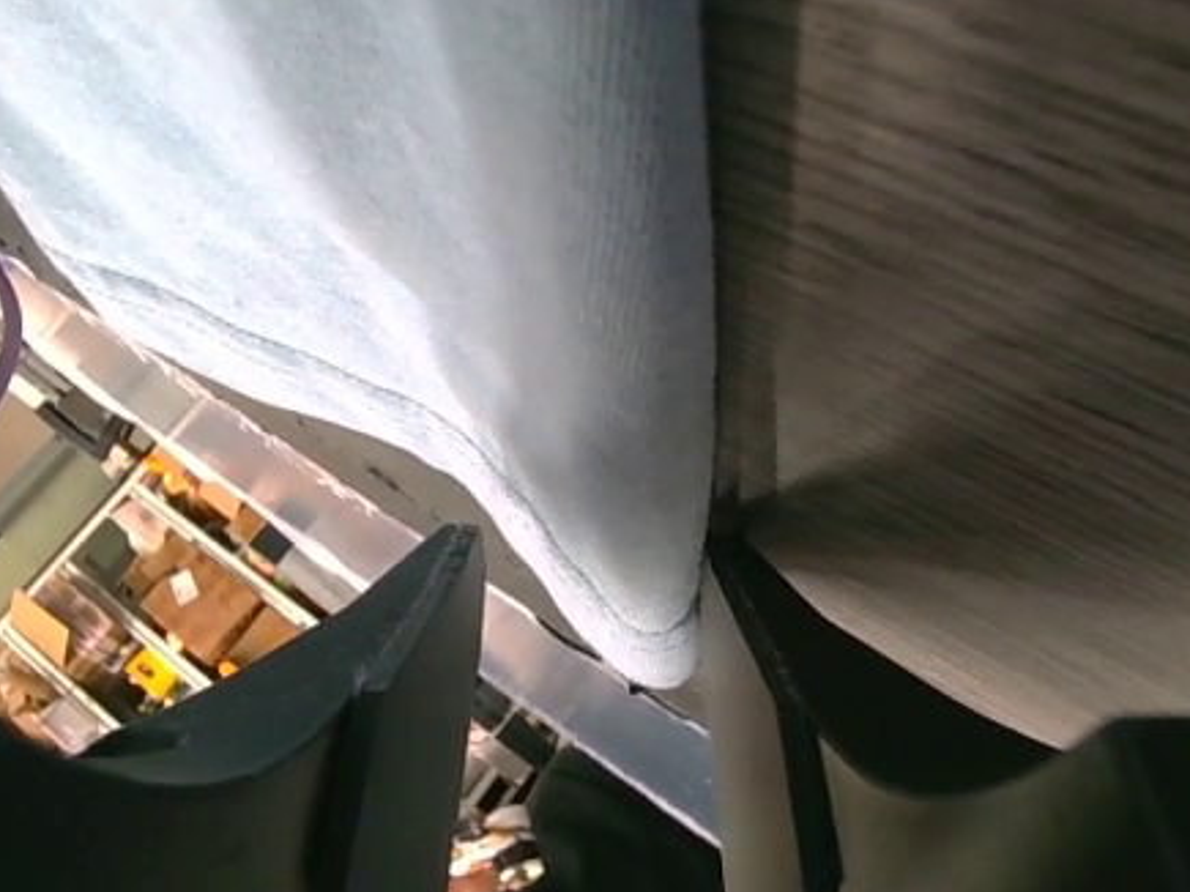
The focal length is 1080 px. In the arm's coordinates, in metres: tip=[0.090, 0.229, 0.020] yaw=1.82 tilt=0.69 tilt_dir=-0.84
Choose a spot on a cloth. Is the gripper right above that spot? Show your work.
Cloth: pixel (313, 47)
Spot straight below the gripper: (585, 538)
Error right in the picture ~ -0.030 m
Error up in the picture ~ 0.075 m
Picture right, in the arm's axes = (cos(yaw), sin(yaw)) = (cos(1.82), sin(1.82)) = (-0.247, 0.969)
Picture up, in the arm's axes = (-sin(yaw), cos(yaw)) = (-0.969, -0.247)
Move = error right * picture right + error up * picture up = -0.030 * (-0.247, 0.969) + 0.075 * (-0.969, -0.247) = (-0.065, -0.048) m
Goal = tip + move = (0.090, 0.229) + (-0.065, -0.048) = (0.025, 0.181) m
Distance to move = sqrt((-0.065)**2 + (-0.048)**2) = 0.081 m
Lined up (within 0.02 m)? 0.081 >= 0.02, so no
